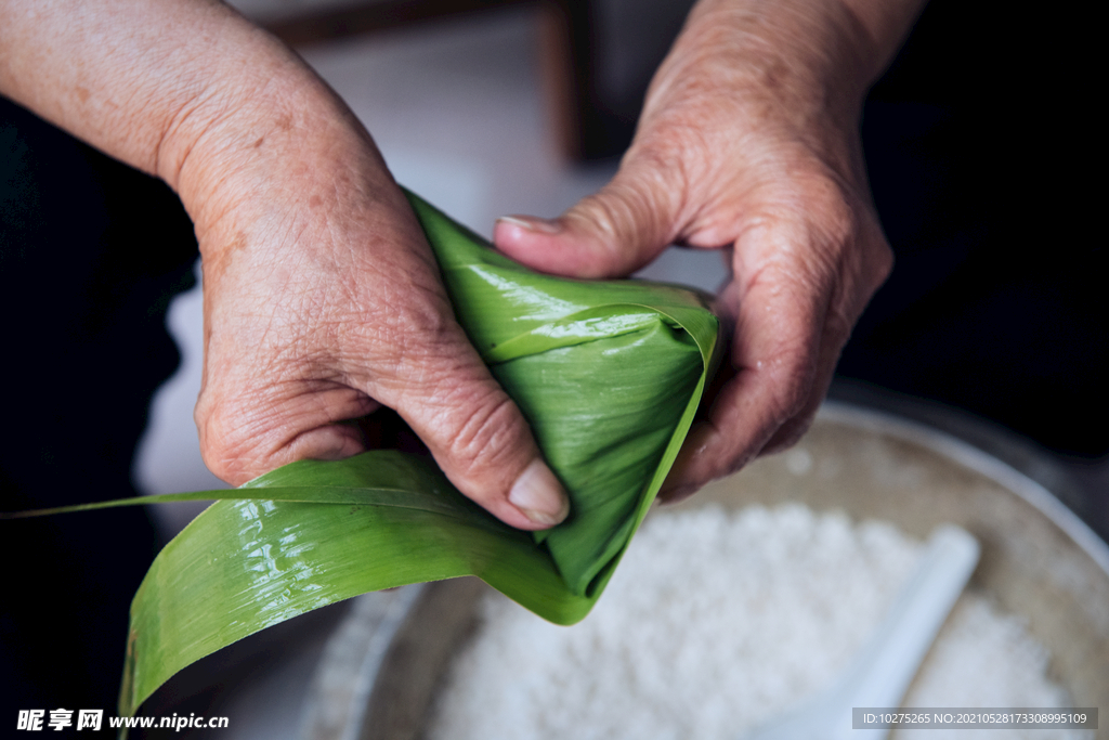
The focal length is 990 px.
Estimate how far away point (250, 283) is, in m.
0.218
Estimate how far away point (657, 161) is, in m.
0.287
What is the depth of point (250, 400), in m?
0.220
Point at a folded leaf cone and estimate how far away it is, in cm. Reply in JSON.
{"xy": [413, 514], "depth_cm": 21.9}
